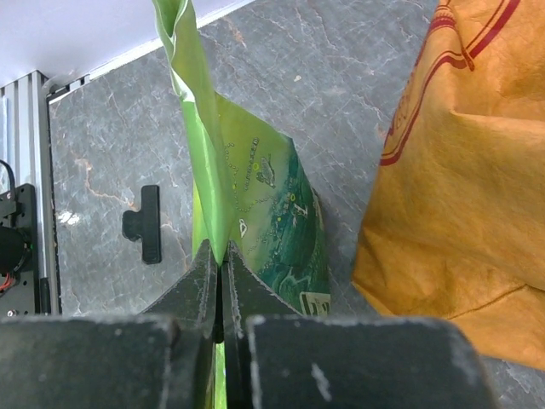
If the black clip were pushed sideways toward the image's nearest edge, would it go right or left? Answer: Left
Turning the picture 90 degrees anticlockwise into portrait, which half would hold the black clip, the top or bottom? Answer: Bottom
